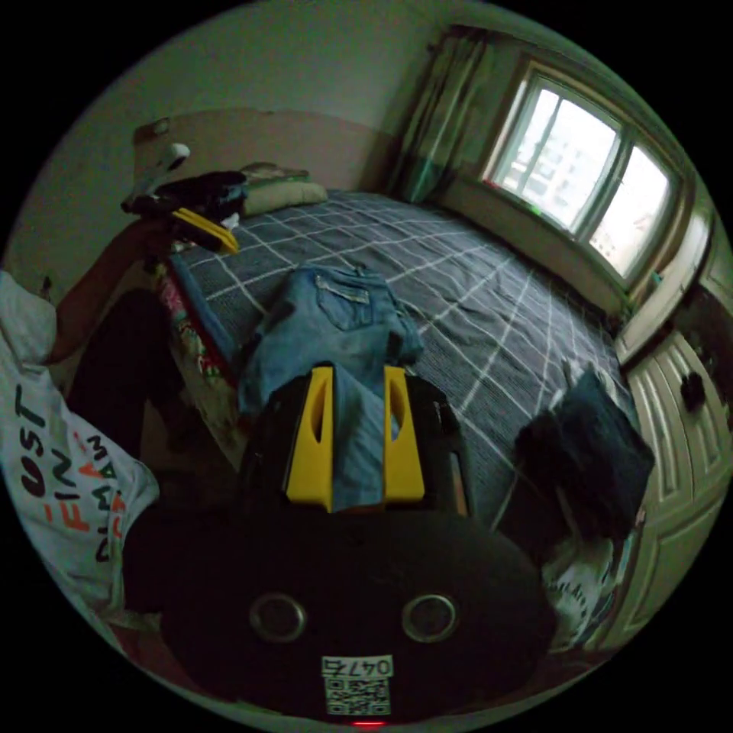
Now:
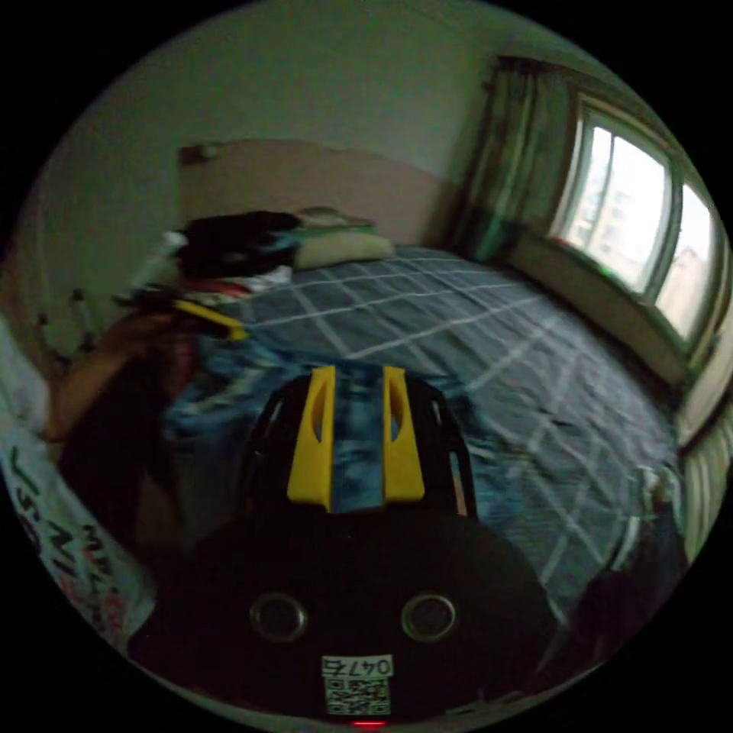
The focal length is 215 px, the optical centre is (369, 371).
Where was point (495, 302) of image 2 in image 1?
[419, 232]
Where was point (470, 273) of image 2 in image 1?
[400, 211]
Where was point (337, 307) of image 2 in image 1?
[280, 238]
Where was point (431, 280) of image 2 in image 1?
[362, 216]
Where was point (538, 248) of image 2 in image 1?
[468, 190]
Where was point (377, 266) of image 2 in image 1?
[314, 208]
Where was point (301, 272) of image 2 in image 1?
[248, 218]
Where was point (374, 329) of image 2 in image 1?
[311, 249]
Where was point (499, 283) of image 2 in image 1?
[428, 219]
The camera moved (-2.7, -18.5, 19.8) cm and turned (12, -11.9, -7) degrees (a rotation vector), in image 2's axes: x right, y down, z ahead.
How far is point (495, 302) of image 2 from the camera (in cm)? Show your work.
Match in image 1: (419, 232)
Lens distortion: too large to triangulate
Depth by eye ≈ 97.3 cm
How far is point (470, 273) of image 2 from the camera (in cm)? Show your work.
Match in image 1: (400, 211)
Lens distortion: too large to triangulate
Depth by eye ≈ 126.8 cm
